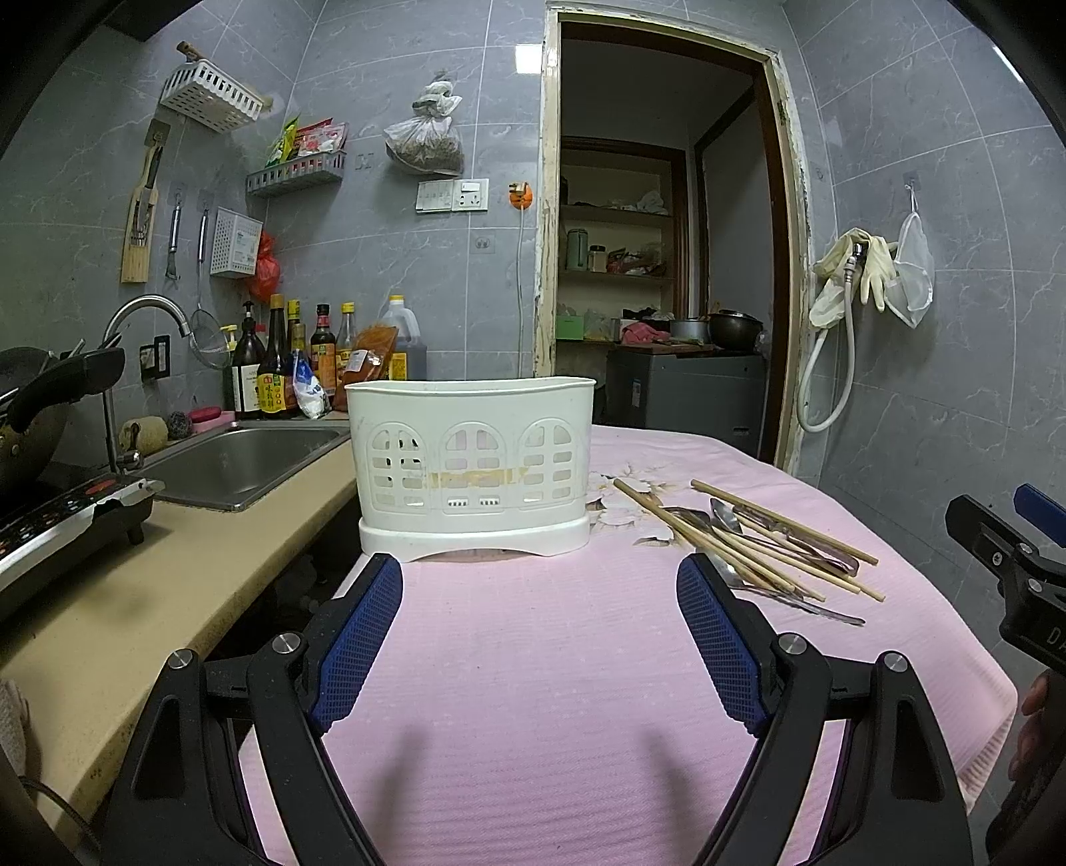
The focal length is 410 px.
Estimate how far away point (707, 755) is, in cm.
12.4
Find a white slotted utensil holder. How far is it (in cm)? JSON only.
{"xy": [474, 460], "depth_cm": 27.6}
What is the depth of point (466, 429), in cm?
26.9
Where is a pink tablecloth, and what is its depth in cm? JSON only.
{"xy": [533, 667], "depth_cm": 18.6}
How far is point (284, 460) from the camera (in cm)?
69.6
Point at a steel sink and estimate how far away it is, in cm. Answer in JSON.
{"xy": [246, 462], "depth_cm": 67.7}
